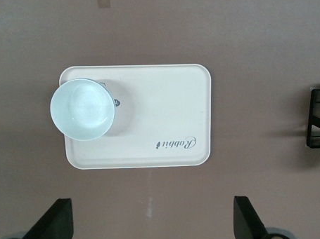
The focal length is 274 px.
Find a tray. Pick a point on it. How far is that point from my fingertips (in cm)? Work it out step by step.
Where the fingertips would meet: pixel (154, 202), depth ≈ 16.4 cm
Tray: pixel (155, 104), depth ≈ 57.1 cm
Forward = object depth − fingertip depth = 57.1 − 16.4 = 40.7 cm
Right of the fingertips ≈ -2.3 cm
Down from the fingertips ≈ -5.2 cm
Total distance = √(forward² + right² + down²) = √(40.7² + (-2.3)² + (-5.2)²) = 41.1 cm
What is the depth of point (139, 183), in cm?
60.3
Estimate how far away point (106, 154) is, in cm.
58.6
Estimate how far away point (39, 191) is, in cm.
59.7
